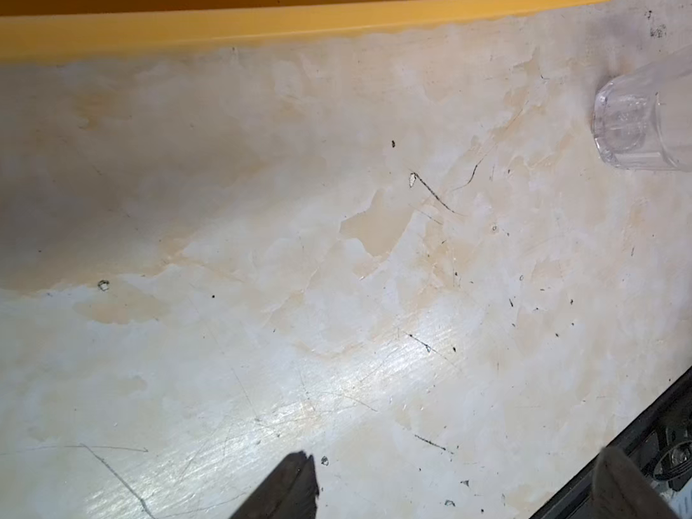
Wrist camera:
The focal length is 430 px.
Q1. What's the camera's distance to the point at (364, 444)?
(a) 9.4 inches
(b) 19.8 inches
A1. (a) 9.4 inches

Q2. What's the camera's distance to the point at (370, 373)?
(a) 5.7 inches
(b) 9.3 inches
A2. (b) 9.3 inches

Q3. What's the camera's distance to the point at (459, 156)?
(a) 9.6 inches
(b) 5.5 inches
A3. (a) 9.6 inches

